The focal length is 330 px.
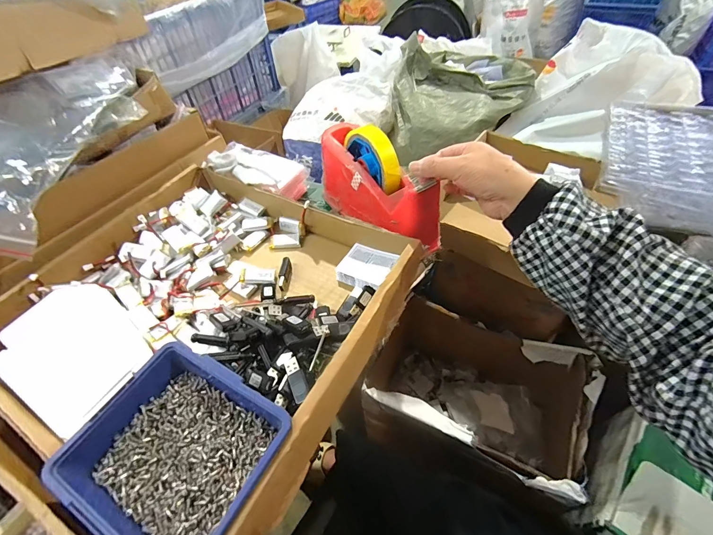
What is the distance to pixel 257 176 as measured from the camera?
19.19 inches

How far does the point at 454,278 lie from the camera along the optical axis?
834 millimetres

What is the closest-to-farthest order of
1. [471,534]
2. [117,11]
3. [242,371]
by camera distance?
1. [242,371]
2. [471,534]
3. [117,11]

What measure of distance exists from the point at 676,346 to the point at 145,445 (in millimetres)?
428

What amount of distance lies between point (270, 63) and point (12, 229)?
5.038ft

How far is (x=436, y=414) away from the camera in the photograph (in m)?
0.66

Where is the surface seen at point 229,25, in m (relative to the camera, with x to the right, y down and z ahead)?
(-0.489, -0.933, 1.277)

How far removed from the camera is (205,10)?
1.17 meters

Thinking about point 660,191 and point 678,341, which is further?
point 660,191

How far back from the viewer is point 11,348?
336mm

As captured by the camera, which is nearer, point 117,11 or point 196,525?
point 196,525

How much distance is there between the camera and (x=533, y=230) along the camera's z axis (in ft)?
0.97

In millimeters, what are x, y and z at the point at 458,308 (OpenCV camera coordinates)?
(282, 113, 919)

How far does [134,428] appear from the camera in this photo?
0.28 meters

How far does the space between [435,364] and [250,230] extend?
76.1cm

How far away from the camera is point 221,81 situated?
4.432 feet

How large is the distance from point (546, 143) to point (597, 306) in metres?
1.05

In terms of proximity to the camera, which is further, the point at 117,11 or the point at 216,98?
the point at 216,98

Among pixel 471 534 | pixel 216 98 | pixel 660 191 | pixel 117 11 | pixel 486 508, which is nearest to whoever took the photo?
pixel 471 534

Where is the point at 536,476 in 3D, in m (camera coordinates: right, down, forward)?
(0.316, 0.367, 0.582)

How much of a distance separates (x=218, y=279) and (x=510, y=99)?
3.794 feet

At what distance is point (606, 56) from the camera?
1008 millimetres

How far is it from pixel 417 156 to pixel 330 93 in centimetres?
38.9
